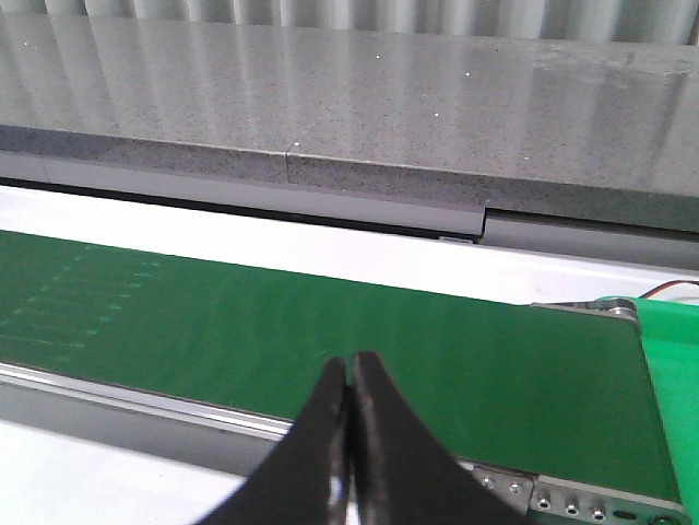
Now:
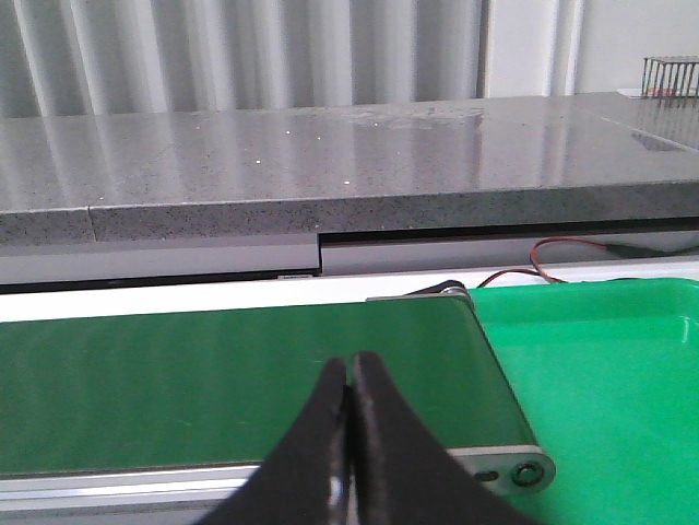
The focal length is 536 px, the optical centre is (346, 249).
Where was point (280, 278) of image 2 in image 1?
[441, 239]
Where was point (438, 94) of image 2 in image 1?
[642, 31]
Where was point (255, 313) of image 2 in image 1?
[426, 296]
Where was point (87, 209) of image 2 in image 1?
[285, 155]
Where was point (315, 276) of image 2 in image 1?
[475, 242]
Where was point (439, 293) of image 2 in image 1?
[607, 312]
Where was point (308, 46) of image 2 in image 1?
out of view
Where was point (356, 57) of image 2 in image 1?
out of view
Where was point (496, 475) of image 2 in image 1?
[633, 517]
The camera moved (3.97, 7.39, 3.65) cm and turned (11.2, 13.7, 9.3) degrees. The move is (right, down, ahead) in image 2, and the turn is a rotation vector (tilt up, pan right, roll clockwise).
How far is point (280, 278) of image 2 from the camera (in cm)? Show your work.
Same point in image 1: (441, 239)
Lens distortion: small
With the camera's turn undone = (441, 239) rotated by (-11.2, -13.7, -9.3) degrees = (318, 339)
Disparity in y = 339 - 278 = 61 px
Pixels from centre = 339 - 249 = 90 px
Depth = (focal length · move down - pixels from centre · move ahead) / disparity = (536 · 7.39 - 90 · 3.65) / 61 = (3961.04 - 328.5) / 61 = 3632.54 / 61 = 59.5 cm
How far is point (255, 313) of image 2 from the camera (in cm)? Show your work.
Same point in image 1: (426, 296)
Lens distortion: small
With the camera's turn undone = (426, 296) rotated by (-11.2, -13.7, -9.3) degrees = (313, 400)
Disparity in y = 400 - 313 = 87 px
Pixels from centre = 400 - 249 = 151 px
Depth = (focal length · move down - pixels from centre · move ahead) / disparity = (536 · 7.39 - 151 · 3.65) / 87 = (3961.04 - 551.15) / 87 = 3409.89 / 87 = 39.2 cm
